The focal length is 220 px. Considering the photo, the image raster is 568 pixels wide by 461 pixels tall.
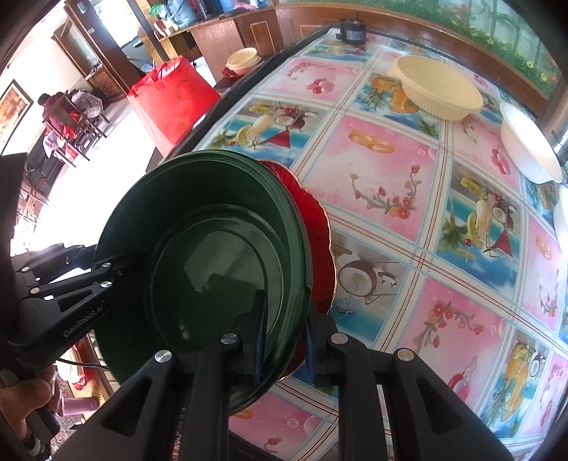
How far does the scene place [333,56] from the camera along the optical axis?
0.969 feet

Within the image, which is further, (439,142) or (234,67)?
(234,67)

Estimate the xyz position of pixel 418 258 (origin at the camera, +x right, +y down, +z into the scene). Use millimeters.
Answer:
(118, 16, 164)

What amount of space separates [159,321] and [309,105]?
11.81 inches

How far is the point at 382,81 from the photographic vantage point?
24.9 centimetres

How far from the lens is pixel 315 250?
0.137 m

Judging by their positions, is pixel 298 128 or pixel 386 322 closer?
pixel 386 322

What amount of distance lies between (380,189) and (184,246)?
18.7 centimetres

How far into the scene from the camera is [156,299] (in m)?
0.169

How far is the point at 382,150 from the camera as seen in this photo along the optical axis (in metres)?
0.206

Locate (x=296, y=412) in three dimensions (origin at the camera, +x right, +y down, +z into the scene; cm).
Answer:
(1.2, 14.0, 13.8)

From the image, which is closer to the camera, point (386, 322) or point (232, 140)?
point (386, 322)

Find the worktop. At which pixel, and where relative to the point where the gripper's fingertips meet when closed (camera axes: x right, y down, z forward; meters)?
(408, 184), offset (0.125, -0.093, 0.059)

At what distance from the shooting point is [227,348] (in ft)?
0.233

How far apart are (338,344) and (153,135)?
0.702 metres

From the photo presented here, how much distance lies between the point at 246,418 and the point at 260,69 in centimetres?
49.3

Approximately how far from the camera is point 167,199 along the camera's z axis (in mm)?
160

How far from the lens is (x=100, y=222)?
1.304 metres
